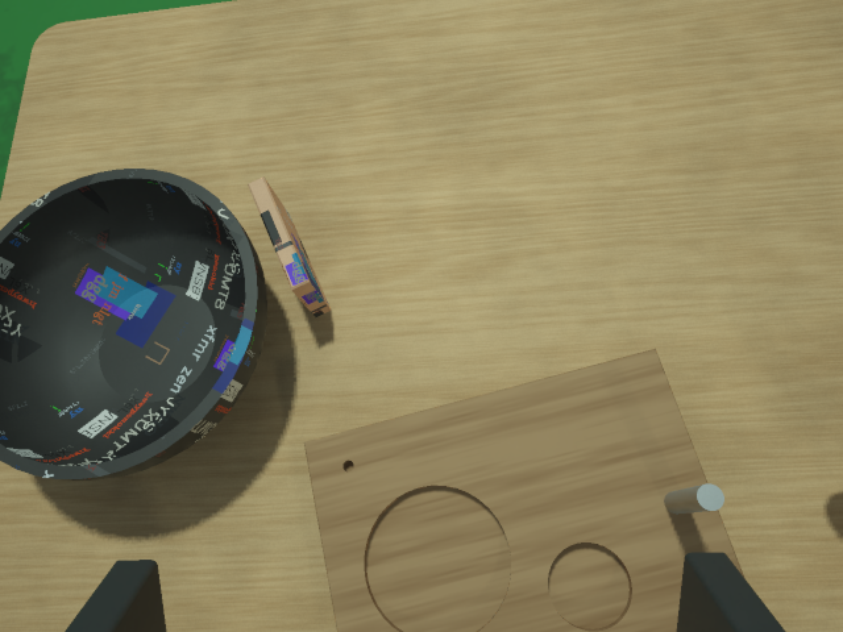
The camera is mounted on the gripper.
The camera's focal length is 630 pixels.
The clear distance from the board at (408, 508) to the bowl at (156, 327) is 1.2 inches.
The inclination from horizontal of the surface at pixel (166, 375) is 0°.
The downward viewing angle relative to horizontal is 70°.
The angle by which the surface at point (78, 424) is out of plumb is 52°.
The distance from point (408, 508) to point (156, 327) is 5.6 inches.
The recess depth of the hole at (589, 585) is 0.2 inches.
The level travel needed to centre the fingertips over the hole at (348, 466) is 2.2 inches.
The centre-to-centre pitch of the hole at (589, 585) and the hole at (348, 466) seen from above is 3.8 inches.
